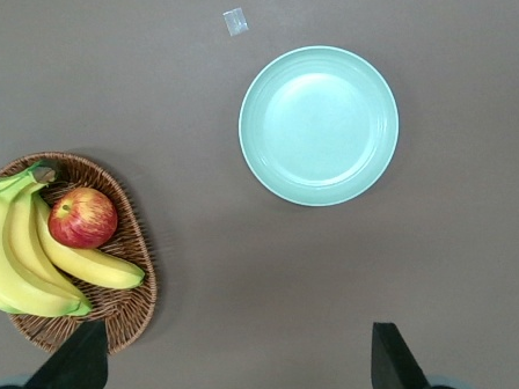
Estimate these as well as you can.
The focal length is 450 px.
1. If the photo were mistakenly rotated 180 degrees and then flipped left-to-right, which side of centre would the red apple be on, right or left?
Left
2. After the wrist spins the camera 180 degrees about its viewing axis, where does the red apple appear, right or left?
Right
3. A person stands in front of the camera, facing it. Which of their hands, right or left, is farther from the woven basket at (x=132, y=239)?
Left
